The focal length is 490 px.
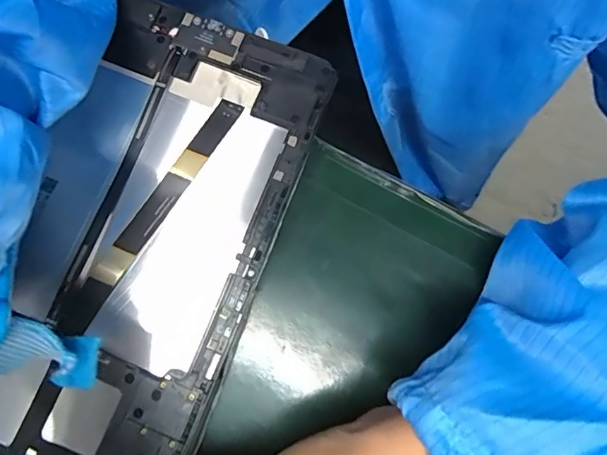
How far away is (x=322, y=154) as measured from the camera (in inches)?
11.30

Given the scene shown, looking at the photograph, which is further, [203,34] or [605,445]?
[203,34]

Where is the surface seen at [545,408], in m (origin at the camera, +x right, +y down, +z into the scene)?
(0.090, 0.065, 0.195)

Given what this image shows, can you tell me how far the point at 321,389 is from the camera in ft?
0.89

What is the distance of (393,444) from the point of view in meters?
0.20

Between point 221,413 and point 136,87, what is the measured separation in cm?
18.2

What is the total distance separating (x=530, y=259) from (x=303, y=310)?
0.389 feet

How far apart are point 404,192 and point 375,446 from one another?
0.449 ft

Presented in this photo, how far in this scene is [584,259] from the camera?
0.790 feet

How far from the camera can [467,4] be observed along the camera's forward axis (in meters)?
0.24

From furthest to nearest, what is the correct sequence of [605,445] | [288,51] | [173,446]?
1. [288,51]
2. [173,446]
3. [605,445]

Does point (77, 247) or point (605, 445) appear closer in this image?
point (605, 445)

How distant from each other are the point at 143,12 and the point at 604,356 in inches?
10.90

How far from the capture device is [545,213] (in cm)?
103.0

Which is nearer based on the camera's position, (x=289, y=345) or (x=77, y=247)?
(x=77, y=247)

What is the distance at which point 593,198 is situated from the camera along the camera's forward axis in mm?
276

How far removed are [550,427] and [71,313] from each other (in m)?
0.21

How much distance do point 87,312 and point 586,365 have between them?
22.1cm

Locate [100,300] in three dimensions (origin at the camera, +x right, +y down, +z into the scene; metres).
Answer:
(-0.102, 0.035, 0.249)

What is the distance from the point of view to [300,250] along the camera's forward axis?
0.932 feet

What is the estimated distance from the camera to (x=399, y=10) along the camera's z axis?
0.26 m

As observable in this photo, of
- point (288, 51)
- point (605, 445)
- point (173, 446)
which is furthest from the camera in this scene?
point (288, 51)

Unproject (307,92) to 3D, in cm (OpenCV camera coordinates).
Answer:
(0.2, -7.6, 26.2)
